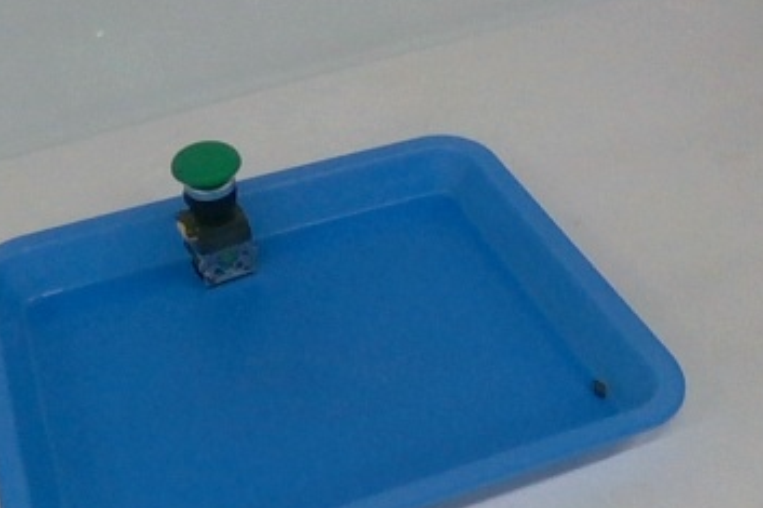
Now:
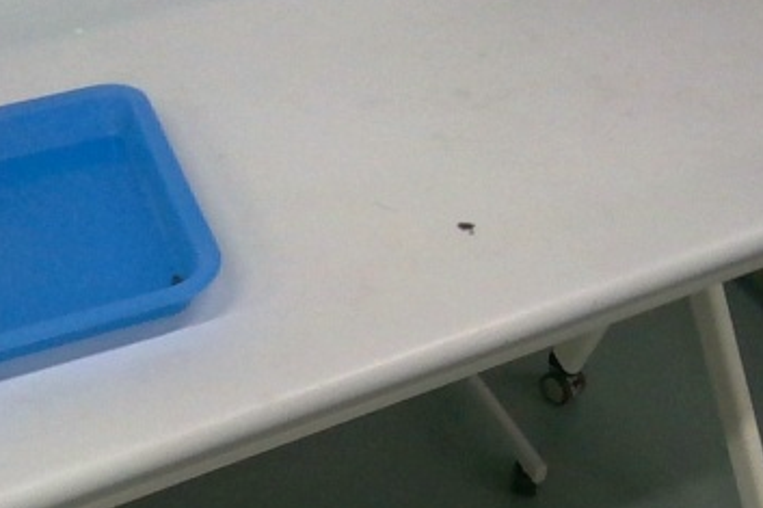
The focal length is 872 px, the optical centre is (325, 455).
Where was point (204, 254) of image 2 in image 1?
[661, 370]
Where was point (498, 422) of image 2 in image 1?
hidden
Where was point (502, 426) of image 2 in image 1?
hidden
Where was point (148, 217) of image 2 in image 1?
[524, 299]
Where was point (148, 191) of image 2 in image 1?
[514, 266]
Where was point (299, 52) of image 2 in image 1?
[615, 93]
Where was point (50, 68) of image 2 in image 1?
[329, 106]
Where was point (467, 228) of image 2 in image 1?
out of view
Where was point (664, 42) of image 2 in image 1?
out of view
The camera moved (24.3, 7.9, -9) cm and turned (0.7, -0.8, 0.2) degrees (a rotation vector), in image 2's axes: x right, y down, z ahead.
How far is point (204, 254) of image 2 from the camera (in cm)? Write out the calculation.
Same point in image 1: (661, 370)
Lens distortion: small
With the camera's turn undone = (661, 370) rotated by (-0.7, 0.8, -0.2) degrees = (674, 379)
Parallax in x = 674 − 204 = 470 px
Pixels from centre = 674 − 325 = 349 px
Depth = (focal length × move right − pixels from centre × move ahead) / parallax = (872 × 24.3 − 349 × (-9)) / 470 = (21189.6 − (-3141)) / 470 = 24330.6 / 470 = 51.8 cm
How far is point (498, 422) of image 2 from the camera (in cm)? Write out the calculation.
Same point in image 1: hidden, so can't triangulate
Depth by eye ≈ 130.0 cm
